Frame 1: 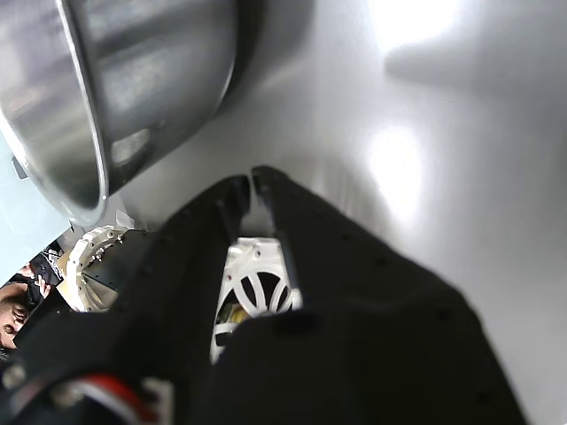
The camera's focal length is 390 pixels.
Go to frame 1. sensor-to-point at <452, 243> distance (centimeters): 17.9
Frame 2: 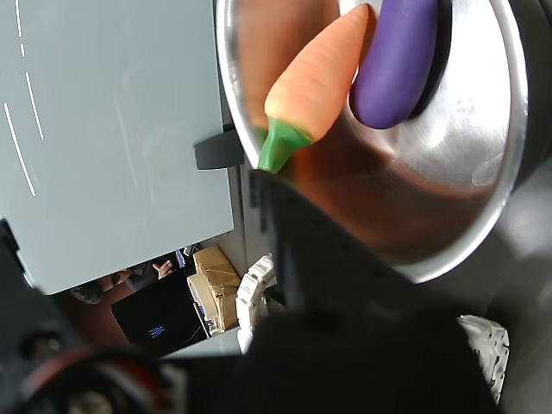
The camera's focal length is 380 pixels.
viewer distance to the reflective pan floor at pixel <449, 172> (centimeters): 21.9
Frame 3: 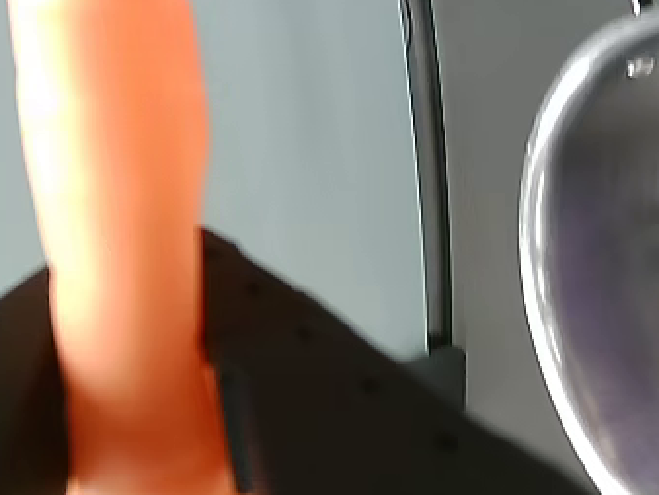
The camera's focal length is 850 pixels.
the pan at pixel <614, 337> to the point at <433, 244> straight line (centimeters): 23.8
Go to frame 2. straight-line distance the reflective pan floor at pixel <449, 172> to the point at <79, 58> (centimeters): 40.7
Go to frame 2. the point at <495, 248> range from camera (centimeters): 21.0
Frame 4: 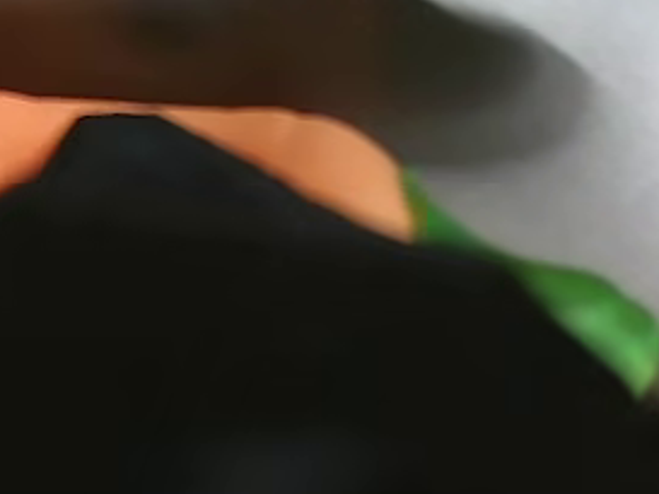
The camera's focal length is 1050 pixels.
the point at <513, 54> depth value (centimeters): 12.2
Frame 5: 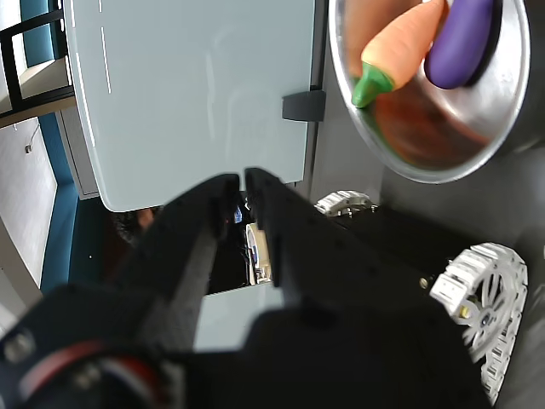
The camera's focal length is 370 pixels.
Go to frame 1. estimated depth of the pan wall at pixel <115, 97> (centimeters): 12.1
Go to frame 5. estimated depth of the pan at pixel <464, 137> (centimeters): 27.3
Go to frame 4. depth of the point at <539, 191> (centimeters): 13.6
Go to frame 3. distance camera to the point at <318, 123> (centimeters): 52.5
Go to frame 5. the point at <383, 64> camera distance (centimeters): 26.8
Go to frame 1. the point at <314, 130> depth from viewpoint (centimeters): 19.6
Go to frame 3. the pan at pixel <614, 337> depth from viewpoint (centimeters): 35.6
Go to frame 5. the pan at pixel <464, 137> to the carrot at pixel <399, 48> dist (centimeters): 9.4
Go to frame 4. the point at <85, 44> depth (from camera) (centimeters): 12.1
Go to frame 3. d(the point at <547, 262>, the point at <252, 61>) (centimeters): 23.3
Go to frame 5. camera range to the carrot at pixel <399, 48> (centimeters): 26.4
